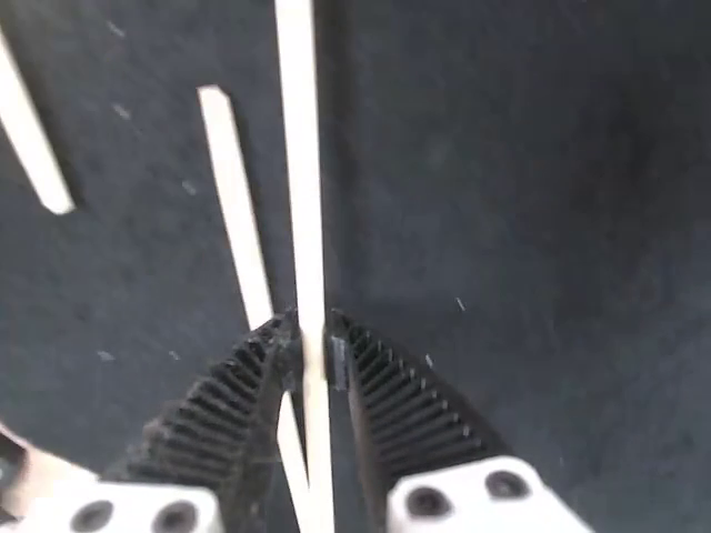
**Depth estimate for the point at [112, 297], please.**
about 126 mm

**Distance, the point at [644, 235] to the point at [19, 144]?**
about 151 mm

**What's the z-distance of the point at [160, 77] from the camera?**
about 108 mm

